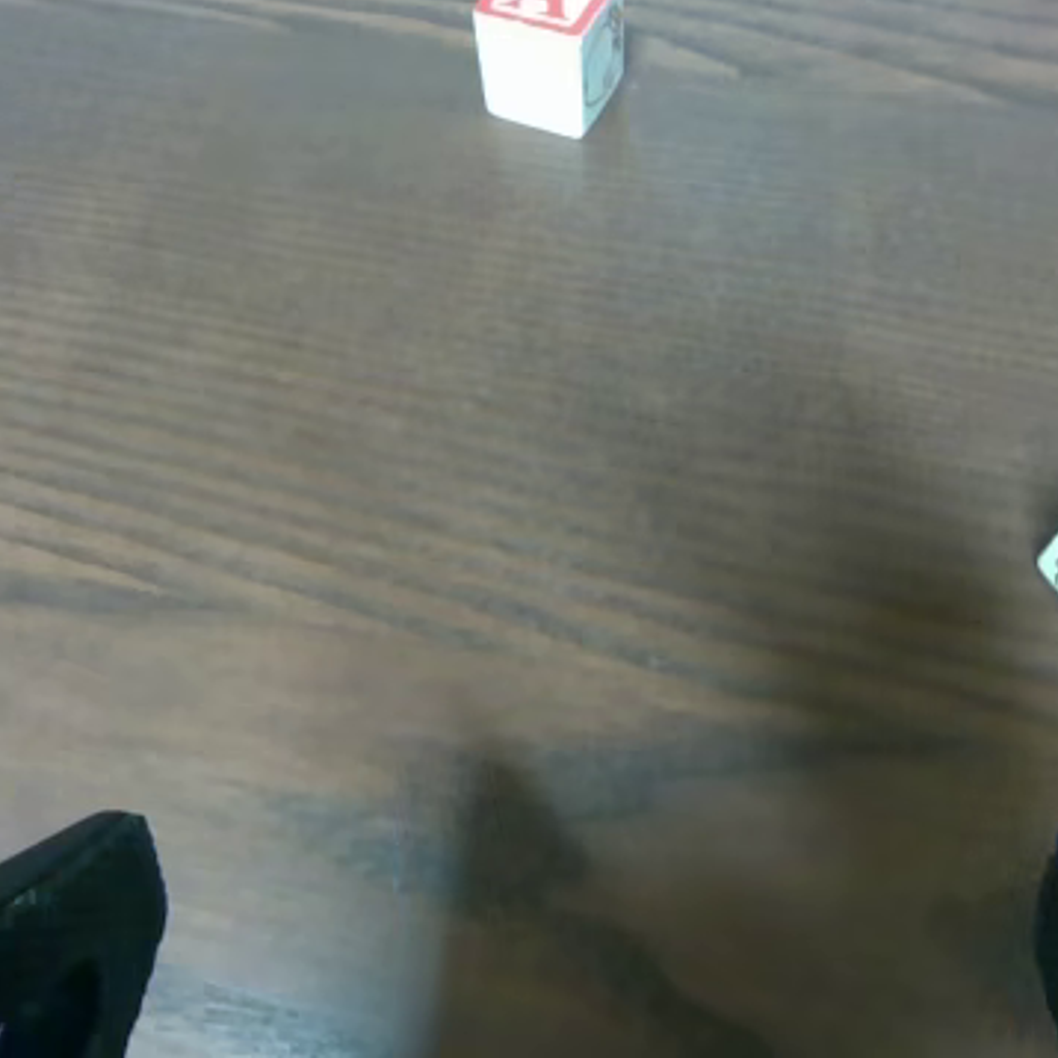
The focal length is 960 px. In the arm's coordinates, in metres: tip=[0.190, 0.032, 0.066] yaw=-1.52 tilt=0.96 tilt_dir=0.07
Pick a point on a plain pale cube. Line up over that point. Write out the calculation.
Plain pale cube: at (554, 51)
Where the gripper would land: (592, 947)
Error right in the image ≈ -0.010 m
Error up in the image ≈ 0.203 m
Image right, in the arm's axes = (cos(yaw), sin(yaw)) = (cos(-1.52), sin(-1.52)) = (0.051, -0.999)
Image up, in the arm's axes = (-sin(yaw), cos(yaw)) = (0.999, 0.051)
Move = error right × image right + error up × image up = -0.010 × (0.051, -0.999) + 0.203 × (0.999, 0.051) = (0.202, 0.020) m
New position = tip + move = (0.190, 0.032) + (0.202, 0.020) = (0.392, 0.052) m
Length of the move = √(0.202² + 0.020²) = 0.203 m
Lined up to begin with (within 0.02 m)? 0.203 ≥ 0.02, so no
